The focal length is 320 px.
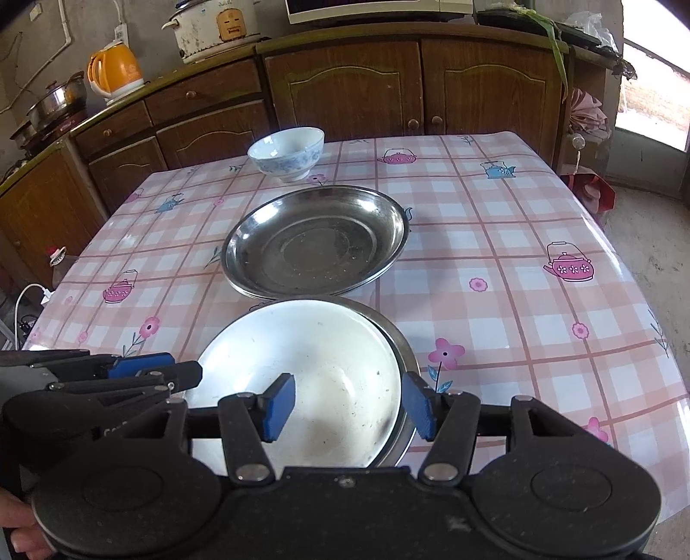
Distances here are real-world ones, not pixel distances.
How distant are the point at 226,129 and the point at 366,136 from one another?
15.13 inches

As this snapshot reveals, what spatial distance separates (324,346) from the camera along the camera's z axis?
0.251m

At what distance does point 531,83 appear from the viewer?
54.4 centimetres

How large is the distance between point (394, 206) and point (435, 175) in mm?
158

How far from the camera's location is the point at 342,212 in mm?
407

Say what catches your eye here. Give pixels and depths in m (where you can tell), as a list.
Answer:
- orange kettle (114, 71)
- rice cooker (215, 30)
- blue-and-white bowl (286, 153)
- white plate (311, 357): 0.256 m
- pot (56, 99)

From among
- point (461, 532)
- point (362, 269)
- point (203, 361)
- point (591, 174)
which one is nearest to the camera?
point (461, 532)

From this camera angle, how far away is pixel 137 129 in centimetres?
72.7

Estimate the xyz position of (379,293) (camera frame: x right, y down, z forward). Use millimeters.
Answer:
(33, -9, 316)

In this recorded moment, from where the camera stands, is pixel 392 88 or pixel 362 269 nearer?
pixel 362 269

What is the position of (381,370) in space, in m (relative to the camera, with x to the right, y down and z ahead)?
(0.024, 0.046, 0.212)

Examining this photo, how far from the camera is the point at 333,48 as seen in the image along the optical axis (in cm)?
56.7

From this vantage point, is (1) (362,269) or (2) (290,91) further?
(2) (290,91)

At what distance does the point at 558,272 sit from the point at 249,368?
1.077 feet

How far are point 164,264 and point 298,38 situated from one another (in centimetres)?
58.8

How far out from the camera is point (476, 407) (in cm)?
8.5

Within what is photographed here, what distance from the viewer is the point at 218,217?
46.7 cm

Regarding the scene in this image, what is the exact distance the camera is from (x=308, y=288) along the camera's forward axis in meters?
0.325
